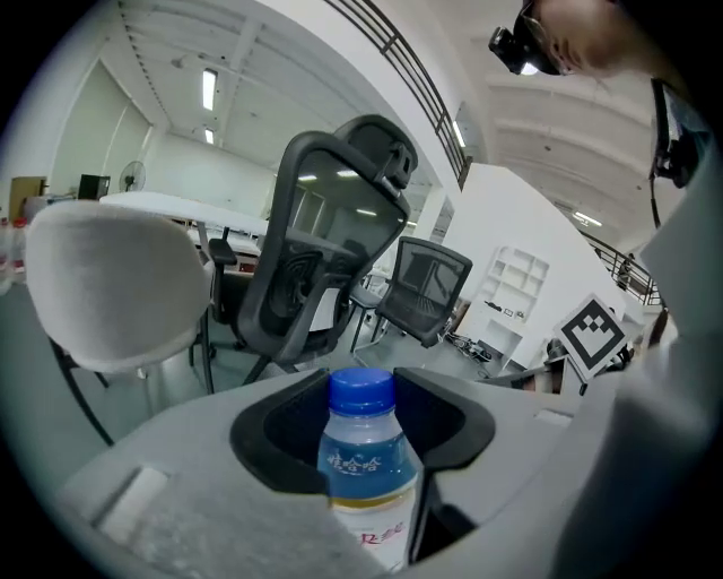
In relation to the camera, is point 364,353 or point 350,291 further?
point 364,353

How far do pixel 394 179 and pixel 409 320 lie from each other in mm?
901

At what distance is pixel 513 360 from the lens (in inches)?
90.73

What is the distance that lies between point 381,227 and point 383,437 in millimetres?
608

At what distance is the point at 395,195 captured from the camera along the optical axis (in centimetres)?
46.6

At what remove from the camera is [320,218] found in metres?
0.437

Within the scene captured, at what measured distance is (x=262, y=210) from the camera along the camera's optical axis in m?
5.217

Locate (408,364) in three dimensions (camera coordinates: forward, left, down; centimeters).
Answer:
(147.1, -44.0, 73.8)

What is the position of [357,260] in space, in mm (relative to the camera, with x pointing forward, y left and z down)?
(671, 14, -100)

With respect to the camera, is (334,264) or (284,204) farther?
(334,264)

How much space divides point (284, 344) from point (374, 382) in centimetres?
50.9

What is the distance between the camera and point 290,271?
1.658ft

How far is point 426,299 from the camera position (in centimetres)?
108.6

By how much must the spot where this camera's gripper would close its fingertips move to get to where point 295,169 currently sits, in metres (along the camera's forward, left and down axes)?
(0.195, 0.147, -0.300)

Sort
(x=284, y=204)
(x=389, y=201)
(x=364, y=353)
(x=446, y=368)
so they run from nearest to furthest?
1. (x=284, y=204)
2. (x=389, y=201)
3. (x=364, y=353)
4. (x=446, y=368)

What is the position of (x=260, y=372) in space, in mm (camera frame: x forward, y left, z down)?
(682, 474, 410)

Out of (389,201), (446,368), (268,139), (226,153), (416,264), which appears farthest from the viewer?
(226,153)

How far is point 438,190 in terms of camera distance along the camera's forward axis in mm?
2780

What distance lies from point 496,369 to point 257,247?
135.93 inches

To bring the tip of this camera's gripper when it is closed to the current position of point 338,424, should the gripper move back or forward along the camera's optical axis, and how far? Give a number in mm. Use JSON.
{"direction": "back", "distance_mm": 20}

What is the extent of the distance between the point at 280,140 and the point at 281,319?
183.21 inches

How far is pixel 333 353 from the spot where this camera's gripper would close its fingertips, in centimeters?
124.9

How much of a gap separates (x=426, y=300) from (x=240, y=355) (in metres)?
1.219

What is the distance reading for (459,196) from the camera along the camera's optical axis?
327.5 cm

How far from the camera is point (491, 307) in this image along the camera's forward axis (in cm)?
239.8

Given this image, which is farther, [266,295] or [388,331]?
[388,331]

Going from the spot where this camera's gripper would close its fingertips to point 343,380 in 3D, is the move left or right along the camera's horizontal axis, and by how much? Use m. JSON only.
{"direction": "left", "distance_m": 0.019}
